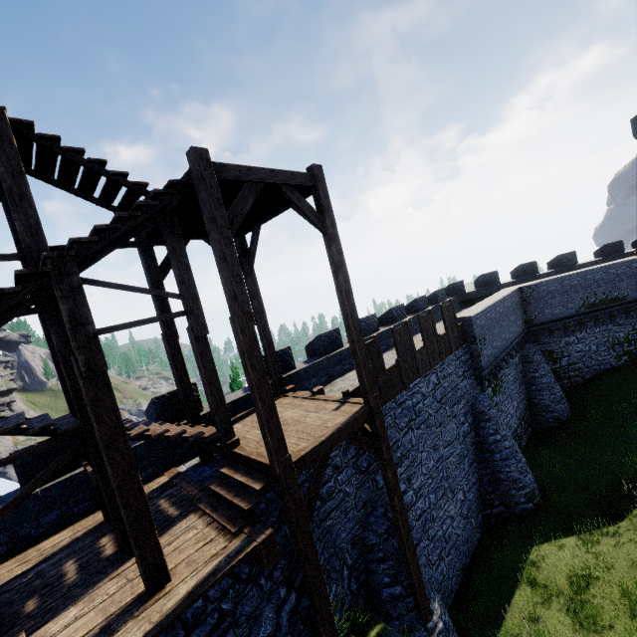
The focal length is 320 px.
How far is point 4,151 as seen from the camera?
5.39 metres

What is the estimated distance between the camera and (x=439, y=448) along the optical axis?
483 inches

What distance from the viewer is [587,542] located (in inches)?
453

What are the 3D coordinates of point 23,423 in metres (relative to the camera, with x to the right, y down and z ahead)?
(-4.78, 1.70, 5.16)

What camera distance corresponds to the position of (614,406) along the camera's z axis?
59.2 ft

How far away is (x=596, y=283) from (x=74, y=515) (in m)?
27.3

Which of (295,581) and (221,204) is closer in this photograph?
(221,204)

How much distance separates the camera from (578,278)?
2005 centimetres

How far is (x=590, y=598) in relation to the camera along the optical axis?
973cm

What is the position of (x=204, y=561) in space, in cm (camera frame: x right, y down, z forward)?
(-185, 395, 517)

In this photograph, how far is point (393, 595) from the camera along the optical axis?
8.53 m

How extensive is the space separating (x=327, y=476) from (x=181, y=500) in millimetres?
3511

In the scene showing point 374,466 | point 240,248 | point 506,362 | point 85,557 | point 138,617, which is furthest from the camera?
point 506,362

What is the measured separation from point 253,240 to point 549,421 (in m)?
20.6

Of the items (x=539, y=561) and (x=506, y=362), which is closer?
(x=539, y=561)

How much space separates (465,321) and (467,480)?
6.87 metres

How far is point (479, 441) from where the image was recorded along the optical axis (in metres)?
14.5

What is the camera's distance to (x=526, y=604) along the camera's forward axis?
33.4 feet

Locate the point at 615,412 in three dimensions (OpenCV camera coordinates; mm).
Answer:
(16455, 5209, 17641)

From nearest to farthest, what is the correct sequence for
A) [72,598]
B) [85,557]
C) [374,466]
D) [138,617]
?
[138,617]
[72,598]
[85,557]
[374,466]

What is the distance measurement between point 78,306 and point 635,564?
16.9 metres

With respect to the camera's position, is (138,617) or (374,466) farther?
(374,466)

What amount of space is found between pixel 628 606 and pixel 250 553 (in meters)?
11.6
